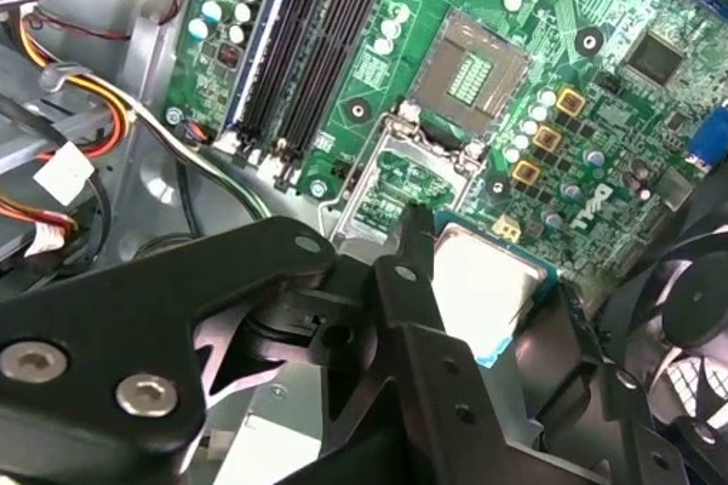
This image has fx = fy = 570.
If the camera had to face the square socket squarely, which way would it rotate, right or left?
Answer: Right.
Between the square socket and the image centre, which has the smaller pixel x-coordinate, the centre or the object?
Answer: The centre.
